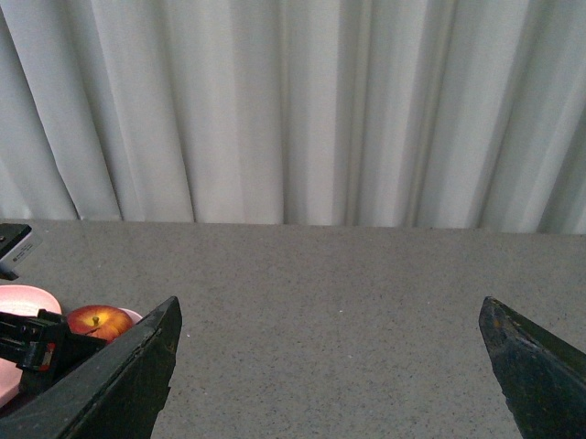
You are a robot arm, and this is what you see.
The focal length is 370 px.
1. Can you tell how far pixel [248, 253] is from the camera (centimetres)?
Around 61.6 centimetres.
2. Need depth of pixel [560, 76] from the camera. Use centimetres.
Approximately 55.5 centimetres.
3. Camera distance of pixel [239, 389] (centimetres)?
I'd say 39.8 centimetres.
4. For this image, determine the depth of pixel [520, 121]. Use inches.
About 24.5 inches.
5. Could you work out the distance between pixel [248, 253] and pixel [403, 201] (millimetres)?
308 millimetres
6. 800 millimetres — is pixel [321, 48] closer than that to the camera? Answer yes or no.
Yes
